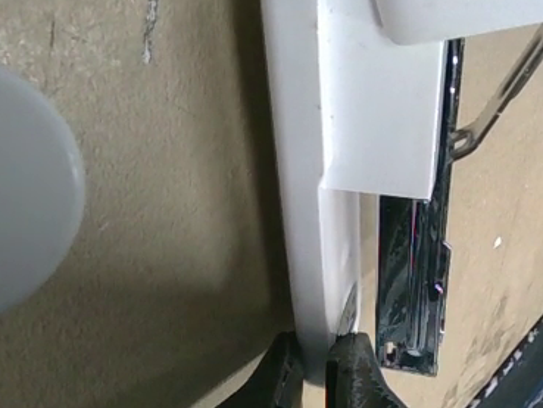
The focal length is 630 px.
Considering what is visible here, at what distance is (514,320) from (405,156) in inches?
8.72

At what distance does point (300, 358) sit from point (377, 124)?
48 millimetres

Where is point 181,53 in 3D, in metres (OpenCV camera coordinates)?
(-0.014, -0.024, 0.106)

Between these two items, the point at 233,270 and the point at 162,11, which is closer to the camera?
the point at 162,11

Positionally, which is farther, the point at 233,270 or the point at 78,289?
the point at 233,270

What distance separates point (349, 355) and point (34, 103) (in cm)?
8.8

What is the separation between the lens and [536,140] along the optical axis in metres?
0.23

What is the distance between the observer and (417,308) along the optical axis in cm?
14.7

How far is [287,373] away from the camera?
0.11 m

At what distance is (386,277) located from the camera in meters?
0.14

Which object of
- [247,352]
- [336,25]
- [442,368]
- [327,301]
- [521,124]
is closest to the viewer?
[336,25]

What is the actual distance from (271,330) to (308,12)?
80 millimetres

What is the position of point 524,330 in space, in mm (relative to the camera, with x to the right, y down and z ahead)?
(132, 66, 313)

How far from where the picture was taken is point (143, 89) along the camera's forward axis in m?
0.10

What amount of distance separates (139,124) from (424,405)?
0.19 metres

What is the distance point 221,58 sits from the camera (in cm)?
11.2

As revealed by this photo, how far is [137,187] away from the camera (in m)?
0.11

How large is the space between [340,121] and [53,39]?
0.04m

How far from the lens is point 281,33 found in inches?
3.98

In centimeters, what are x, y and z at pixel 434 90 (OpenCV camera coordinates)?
(2.6, -1.8, 9.9)

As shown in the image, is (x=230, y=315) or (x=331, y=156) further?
(x=230, y=315)

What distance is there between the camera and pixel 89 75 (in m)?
0.10

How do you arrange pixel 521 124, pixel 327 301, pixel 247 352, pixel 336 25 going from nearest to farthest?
1. pixel 336 25
2. pixel 327 301
3. pixel 247 352
4. pixel 521 124
